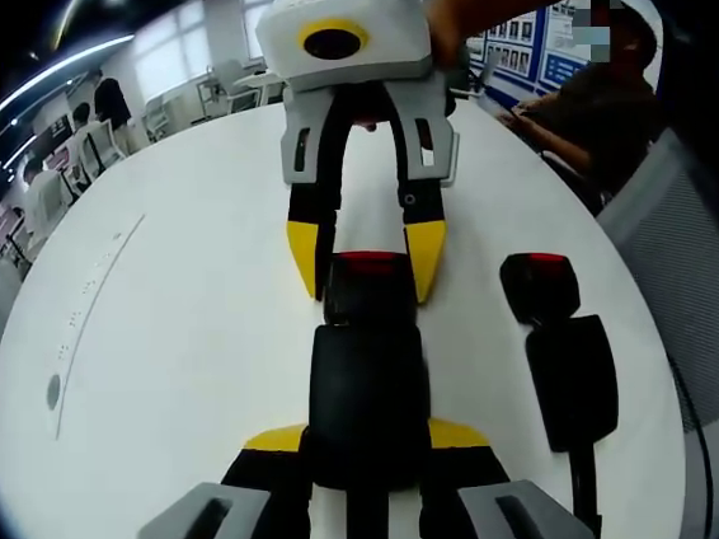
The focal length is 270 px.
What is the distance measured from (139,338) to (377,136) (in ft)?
1.182

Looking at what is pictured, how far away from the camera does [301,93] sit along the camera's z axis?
13.3 cm

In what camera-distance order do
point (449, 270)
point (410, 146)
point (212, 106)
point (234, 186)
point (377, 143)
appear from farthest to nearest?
point (212, 106)
point (377, 143)
point (234, 186)
point (449, 270)
point (410, 146)

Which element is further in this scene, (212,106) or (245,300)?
(212,106)

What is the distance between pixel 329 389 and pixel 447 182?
0.118m

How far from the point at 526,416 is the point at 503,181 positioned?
24.6 cm

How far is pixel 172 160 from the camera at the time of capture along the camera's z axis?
39.8 centimetres

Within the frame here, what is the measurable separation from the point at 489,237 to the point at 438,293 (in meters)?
0.077

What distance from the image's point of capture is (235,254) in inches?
7.98

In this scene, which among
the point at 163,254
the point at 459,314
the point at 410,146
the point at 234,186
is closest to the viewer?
the point at 410,146

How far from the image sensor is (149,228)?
0.821ft

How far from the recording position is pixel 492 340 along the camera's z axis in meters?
0.144

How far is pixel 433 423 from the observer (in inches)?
3.60

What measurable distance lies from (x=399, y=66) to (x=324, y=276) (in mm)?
130

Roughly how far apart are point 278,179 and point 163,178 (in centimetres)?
25.6

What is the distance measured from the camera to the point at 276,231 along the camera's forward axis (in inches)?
8.53

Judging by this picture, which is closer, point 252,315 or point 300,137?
point 300,137

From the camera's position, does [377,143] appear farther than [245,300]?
Yes

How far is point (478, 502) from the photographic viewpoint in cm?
4.3

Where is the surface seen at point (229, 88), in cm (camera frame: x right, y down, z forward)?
(-90.8, -130.4, 141.9)

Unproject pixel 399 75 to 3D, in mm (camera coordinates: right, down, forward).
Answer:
(20, -102, 113)

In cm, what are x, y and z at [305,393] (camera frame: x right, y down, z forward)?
(-2.9, 6.6, 13.0)

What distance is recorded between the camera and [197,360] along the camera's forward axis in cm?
14.4
